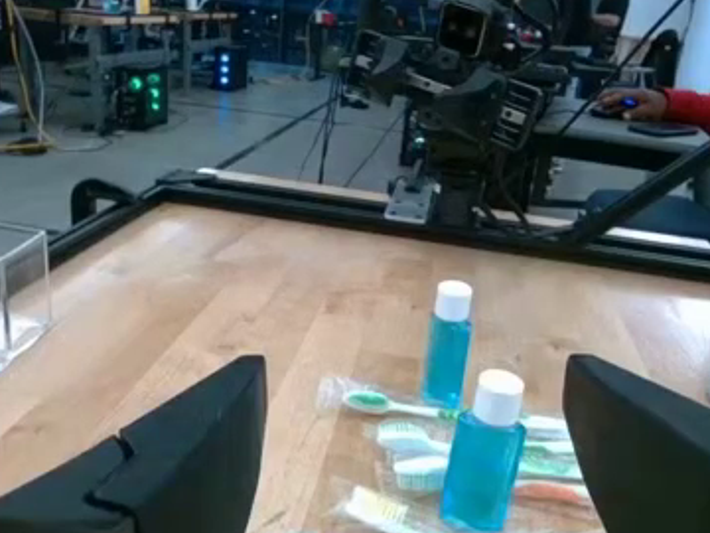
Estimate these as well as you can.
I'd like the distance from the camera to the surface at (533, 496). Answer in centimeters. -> The depth is 36.8 centimeters.
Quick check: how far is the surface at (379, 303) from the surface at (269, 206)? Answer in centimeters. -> Best guess: 25.7 centimeters.
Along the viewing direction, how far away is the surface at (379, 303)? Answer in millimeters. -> Approximately 590 millimeters.
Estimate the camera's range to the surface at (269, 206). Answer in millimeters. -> Maybe 785 millimeters.
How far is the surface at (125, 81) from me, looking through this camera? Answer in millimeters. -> The depth is 4593 millimeters.
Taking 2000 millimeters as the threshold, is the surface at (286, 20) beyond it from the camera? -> yes
